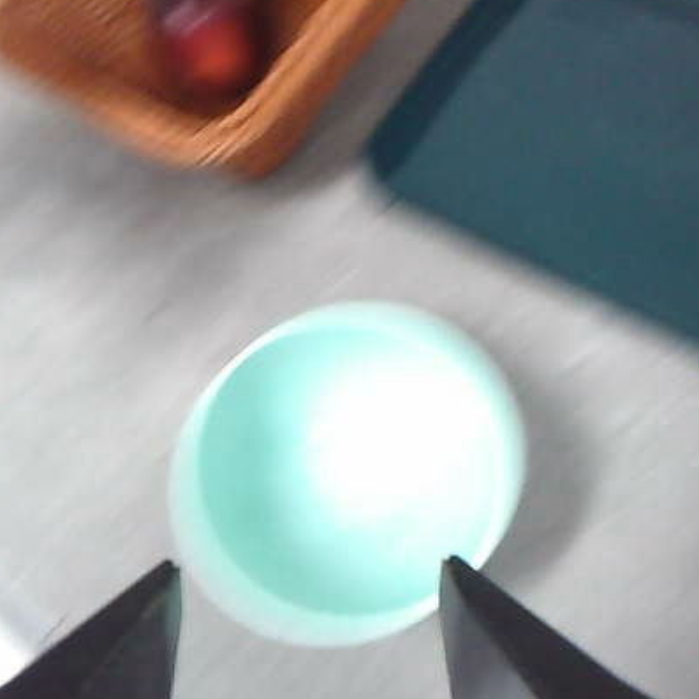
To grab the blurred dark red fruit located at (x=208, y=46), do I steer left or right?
left
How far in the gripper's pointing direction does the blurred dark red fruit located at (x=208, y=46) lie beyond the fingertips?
about 30.9 cm
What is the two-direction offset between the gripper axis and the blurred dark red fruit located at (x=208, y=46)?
4.7 cm left / 8.9 cm up
